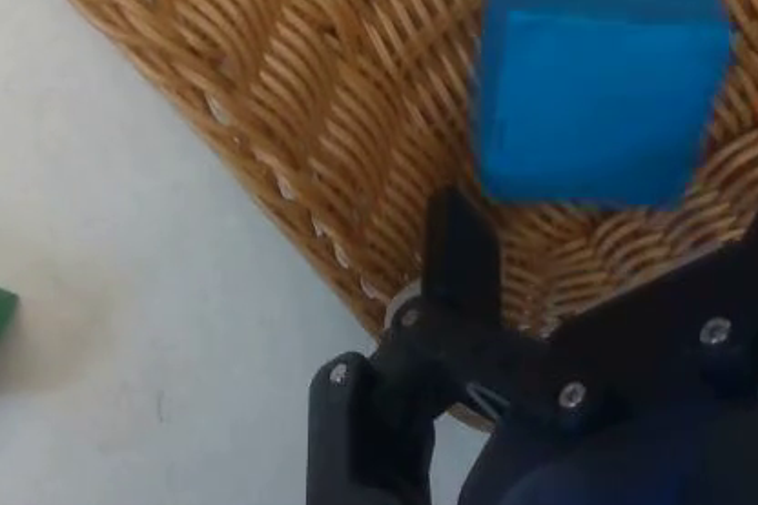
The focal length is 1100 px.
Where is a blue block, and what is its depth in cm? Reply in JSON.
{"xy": [609, 35], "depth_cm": 24.0}
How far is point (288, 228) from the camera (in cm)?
27.8
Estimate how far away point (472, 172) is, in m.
0.327
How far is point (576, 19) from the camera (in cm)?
23.7
